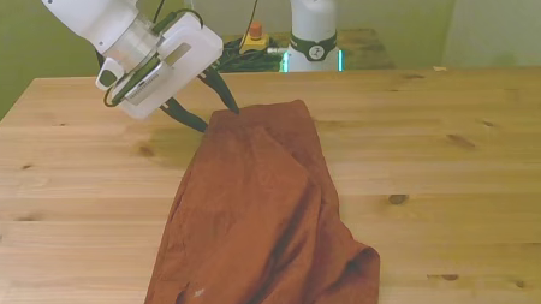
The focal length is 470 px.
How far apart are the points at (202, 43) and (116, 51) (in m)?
0.124
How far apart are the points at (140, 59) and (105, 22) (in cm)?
7.1
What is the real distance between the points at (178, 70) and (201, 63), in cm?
3.9
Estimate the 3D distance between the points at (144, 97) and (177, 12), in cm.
15.6
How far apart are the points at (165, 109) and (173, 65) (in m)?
0.094
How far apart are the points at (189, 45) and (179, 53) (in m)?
0.023
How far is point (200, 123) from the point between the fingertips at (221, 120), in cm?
3.9
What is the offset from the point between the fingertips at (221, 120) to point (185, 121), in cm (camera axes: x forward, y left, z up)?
-0.7, 6.0, -0.2
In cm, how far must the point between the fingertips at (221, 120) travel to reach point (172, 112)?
8.4
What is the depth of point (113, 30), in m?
0.667
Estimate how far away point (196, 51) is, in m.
0.701
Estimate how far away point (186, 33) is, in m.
0.684
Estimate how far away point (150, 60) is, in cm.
70.5
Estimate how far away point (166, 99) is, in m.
0.772
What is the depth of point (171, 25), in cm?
69.5
